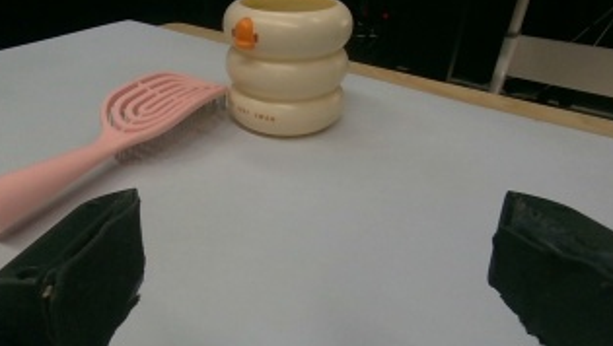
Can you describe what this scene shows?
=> A pink hairbrush and a cream-coloured, ring-shaped cup with an orange detail sit on a white table with a light wooden edge. Two dark gripper fingers show at the lower left and right. The background behind the table is mostly dark.
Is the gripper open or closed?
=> It is open.
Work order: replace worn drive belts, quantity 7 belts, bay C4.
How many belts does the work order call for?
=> 7 belts
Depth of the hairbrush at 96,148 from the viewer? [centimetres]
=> Approximately 28.1 centimeters
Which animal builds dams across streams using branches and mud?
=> Beavers build dams across streams using branches and mud.
